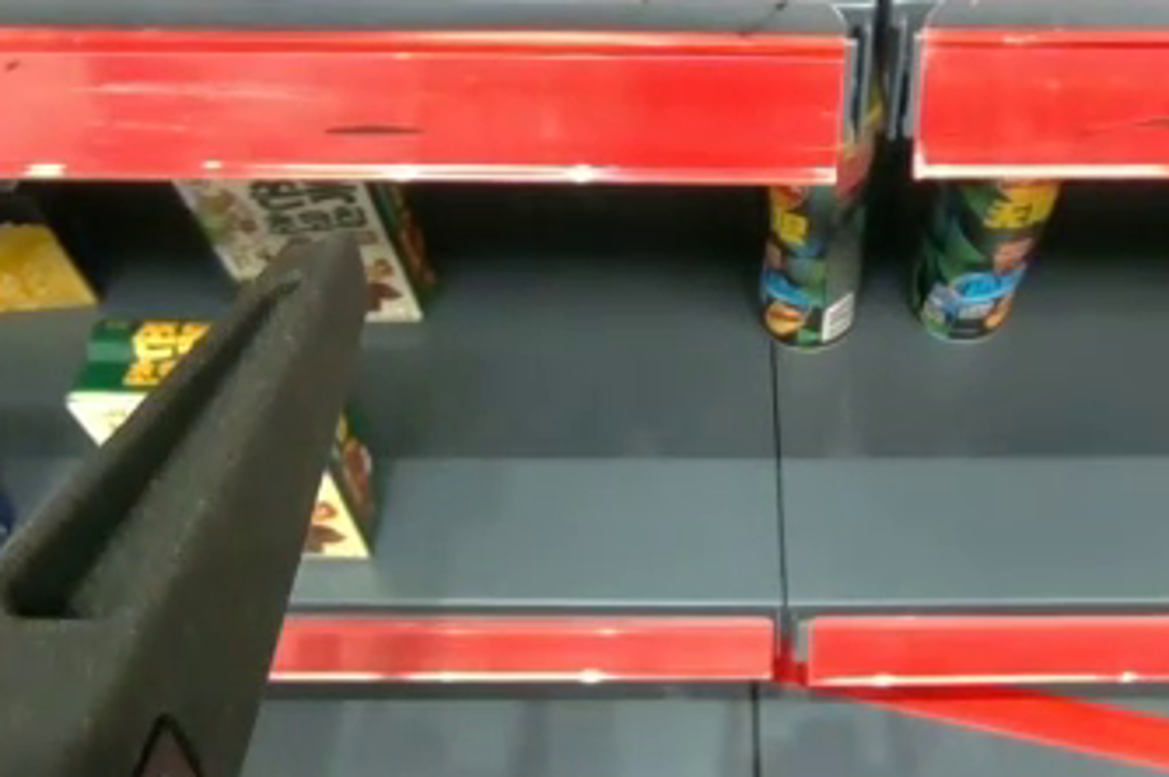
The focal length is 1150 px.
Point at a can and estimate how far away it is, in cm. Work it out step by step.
Location: (985, 222)
Opposite edges: (925, 231), (1025, 271)
Span in the image = √((1025 - 925)² + (271 - 231)²) = 108 px
Real span ≈ 6.1 cm
Depth = focal length × real span / span in the image = 1150 × 6.1 / 108 = 65.0 cm
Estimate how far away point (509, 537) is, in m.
0.619
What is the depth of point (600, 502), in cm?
62.9
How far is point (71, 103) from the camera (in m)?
0.311
